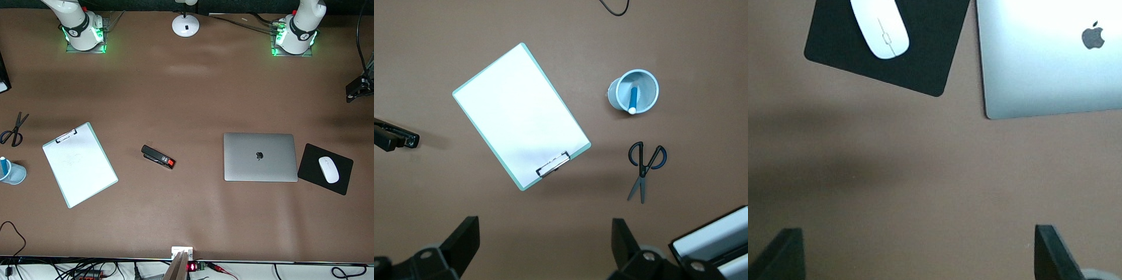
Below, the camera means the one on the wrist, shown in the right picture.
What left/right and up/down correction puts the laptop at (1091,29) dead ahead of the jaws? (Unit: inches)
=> Right by 8.1 inches, up by 4.2 inches
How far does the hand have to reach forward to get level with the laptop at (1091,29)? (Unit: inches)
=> Around 14.9 inches
